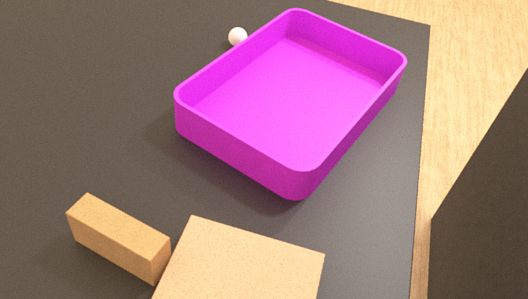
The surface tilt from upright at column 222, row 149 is 0°.
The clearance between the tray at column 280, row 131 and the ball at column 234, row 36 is 4 cm.
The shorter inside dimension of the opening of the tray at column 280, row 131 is 27 cm.
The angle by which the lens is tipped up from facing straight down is 43°.
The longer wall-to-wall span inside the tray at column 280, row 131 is 39 cm.
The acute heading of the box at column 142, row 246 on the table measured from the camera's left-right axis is 28°.
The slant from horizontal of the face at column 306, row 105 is 0°.
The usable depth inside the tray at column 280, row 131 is 6 cm.
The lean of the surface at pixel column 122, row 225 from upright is 90°.
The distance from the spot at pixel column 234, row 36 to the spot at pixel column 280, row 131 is 27 cm.
